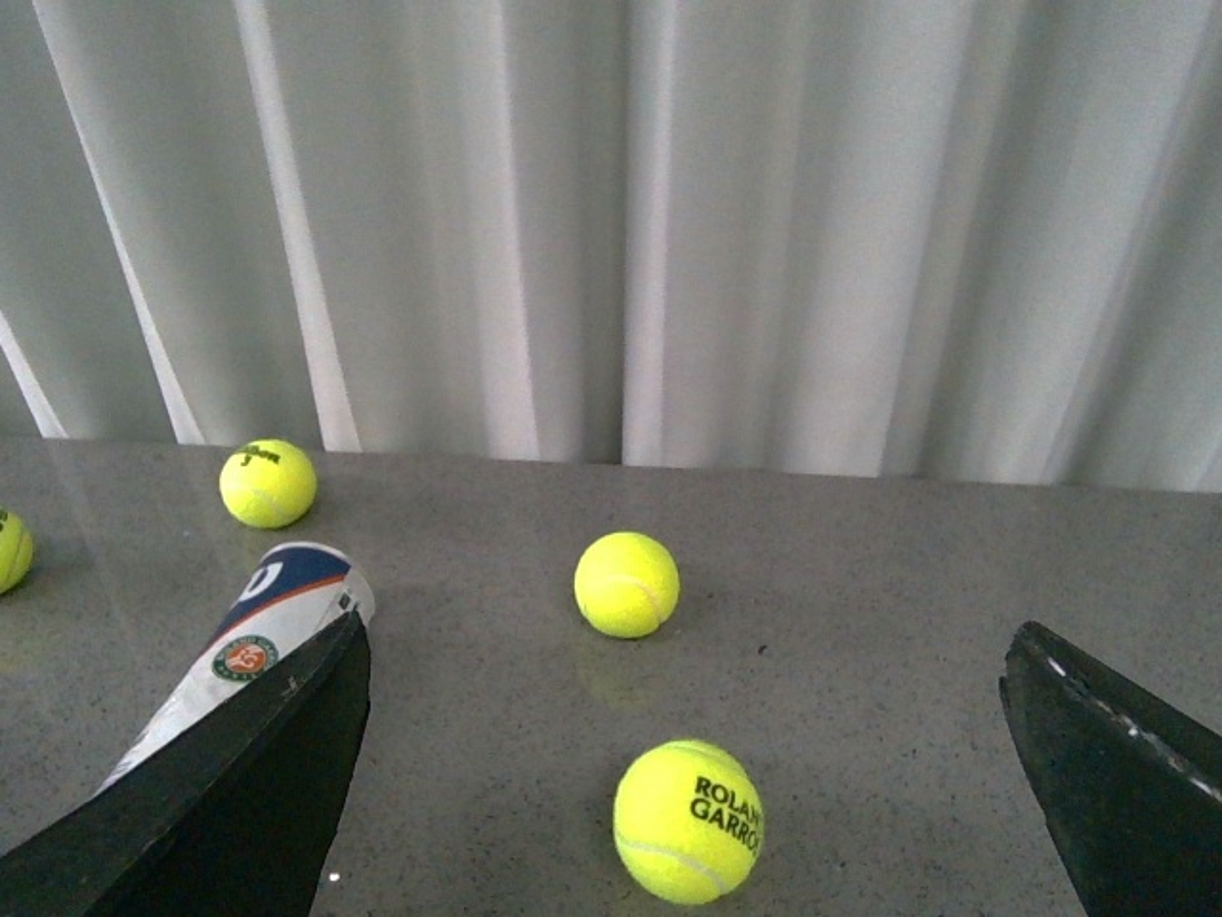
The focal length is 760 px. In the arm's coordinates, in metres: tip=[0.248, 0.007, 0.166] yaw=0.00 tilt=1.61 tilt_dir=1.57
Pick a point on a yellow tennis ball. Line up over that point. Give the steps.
Yellow tennis ball: pixel (690, 812)
Going straight down, the gripper lands: below the picture
Offset right in the picture: about 0.019 m
Offset up in the picture: about 0.137 m
Picture right, in the arm's axes = (cos(yaw), sin(yaw)) = (cos(0.00), sin(0.00)) = (1.000, 0.000)
Picture up, in the arm's axes = (-sin(yaw), cos(yaw)) = (0.000, 1.000)
Move = offset right * picture right + offset up * picture up = 0.019 * (1.000, 0.000) + 0.137 * (0.000, 1.000) = (0.019, 0.137) m
New position = tip + move = (0.248, 0.007) + (0.019, 0.137) = (0.267, 0.144) m
Distance to move = sqrt(0.019^2 + 0.137^2) = 0.138 m
Lined up to begin with (within 0.02 m)? 0.138 >= 0.02, so no
